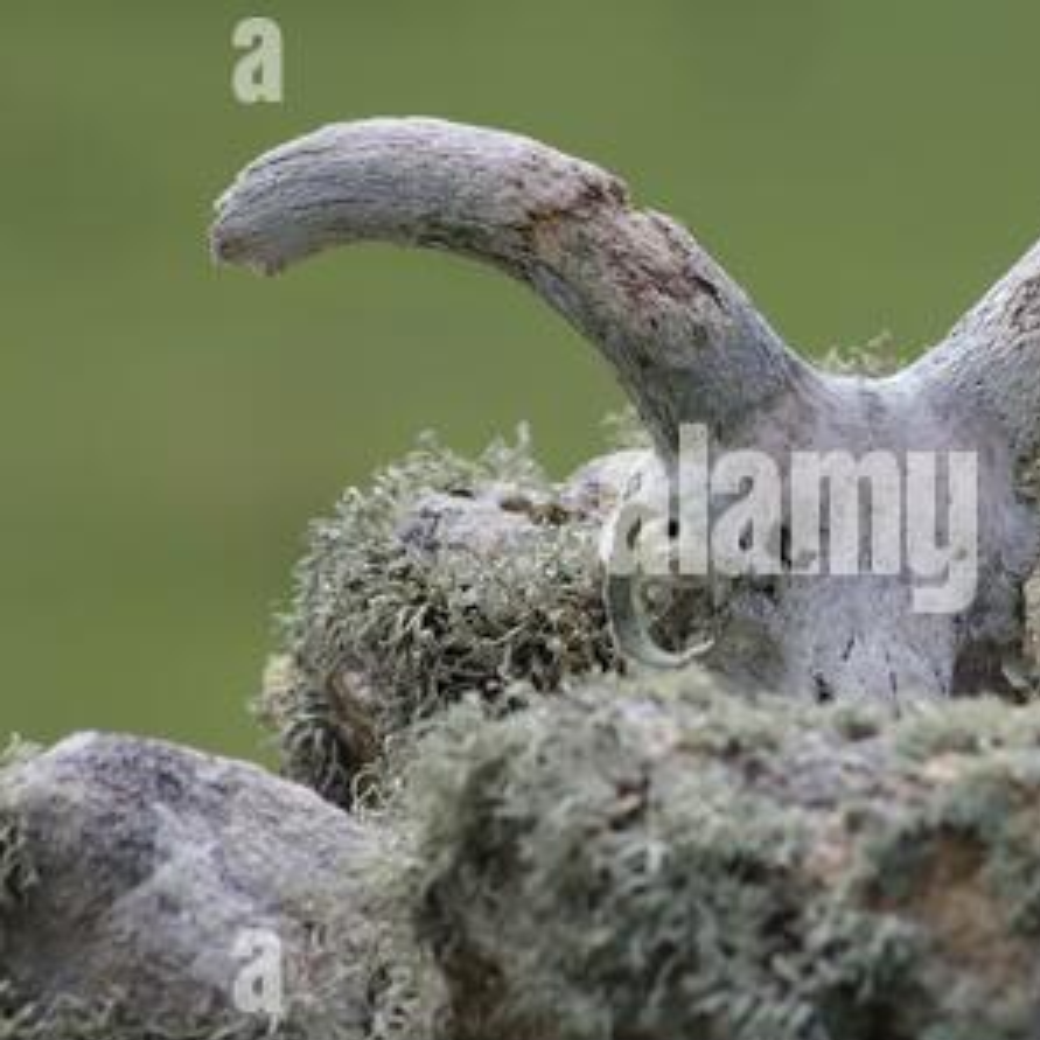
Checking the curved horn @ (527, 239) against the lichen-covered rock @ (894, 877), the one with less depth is the lichen-covered rock.
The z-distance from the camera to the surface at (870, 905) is 1.51 m.
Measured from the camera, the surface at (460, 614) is 1.99 m away.
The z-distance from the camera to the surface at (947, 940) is 1.51 m.
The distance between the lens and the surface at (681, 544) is 1.83 m.
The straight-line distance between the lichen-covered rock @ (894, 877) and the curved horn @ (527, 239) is 0.40 m.
